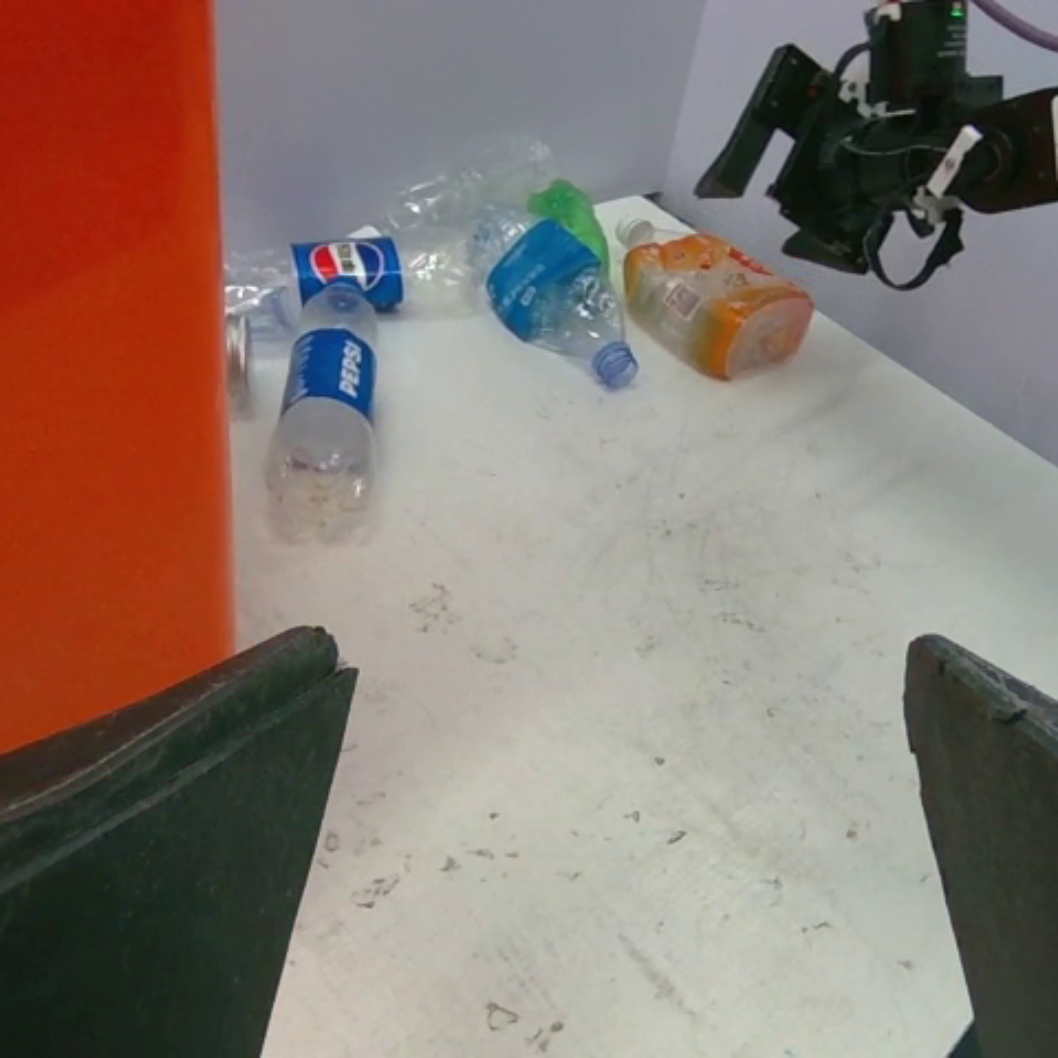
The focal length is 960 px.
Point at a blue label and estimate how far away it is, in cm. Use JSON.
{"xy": [355, 263], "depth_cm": 71.8}
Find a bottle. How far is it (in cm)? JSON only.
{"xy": [724, 314], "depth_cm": 76.0}
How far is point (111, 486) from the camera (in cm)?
30.6
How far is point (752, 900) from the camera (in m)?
0.47
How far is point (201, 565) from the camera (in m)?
0.37
